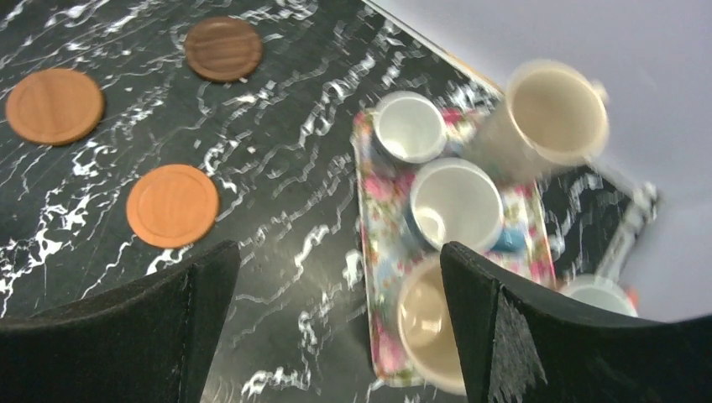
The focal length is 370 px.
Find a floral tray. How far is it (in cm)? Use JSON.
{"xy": [381, 191], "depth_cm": 41.5}
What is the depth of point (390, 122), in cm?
36.9
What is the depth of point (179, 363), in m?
0.099
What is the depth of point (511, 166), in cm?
33.5
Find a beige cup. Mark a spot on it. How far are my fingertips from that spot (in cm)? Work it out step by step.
Where the fingertips would meet: at (337, 248), depth ≈ 14.9 cm
Beige cup: at (542, 133), depth ≈ 36.0 cm
Forward = object depth − fingertip depth = 36.0 − 14.9 = 21.1 cm
Right of the fingertips ≈ 19.3 cm
Down from the fingertips ≈ -8.9 cm
Straight-line distance = √(forward² + right² + down²) = √(21.1² + 19.3² + (-8.9)²) = 29.9 cm
